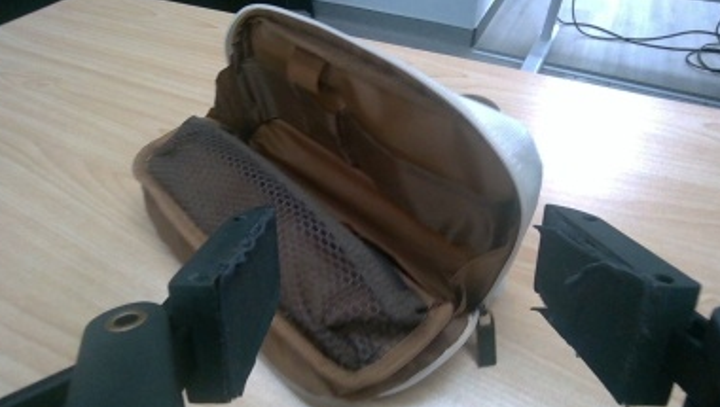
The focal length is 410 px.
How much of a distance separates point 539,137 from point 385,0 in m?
1.64

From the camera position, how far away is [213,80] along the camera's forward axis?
0.40m

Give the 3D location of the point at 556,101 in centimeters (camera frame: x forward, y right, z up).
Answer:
(35.7, 17.3, 9.0)

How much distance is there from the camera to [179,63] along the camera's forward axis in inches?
16.68

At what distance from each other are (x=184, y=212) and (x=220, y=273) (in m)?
0.17

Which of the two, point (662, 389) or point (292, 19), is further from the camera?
point (292, 19)

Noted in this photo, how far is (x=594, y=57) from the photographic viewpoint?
157.9 cm

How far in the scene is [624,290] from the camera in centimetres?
6.9

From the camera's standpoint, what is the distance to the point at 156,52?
443 mm

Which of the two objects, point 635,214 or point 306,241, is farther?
point 635,214

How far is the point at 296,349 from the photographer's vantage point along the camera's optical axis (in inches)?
6.58

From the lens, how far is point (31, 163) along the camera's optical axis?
324 mm

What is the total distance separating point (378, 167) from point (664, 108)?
0.28 m

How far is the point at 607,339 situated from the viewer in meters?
0.07

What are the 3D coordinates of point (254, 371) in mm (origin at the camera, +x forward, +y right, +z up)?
(209, -53, -86)

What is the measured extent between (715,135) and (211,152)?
1.239 feet

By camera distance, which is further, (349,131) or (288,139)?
(288,139)

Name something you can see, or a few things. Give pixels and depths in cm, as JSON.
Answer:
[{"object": "pouch", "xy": [351, 209], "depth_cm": 26.4}]
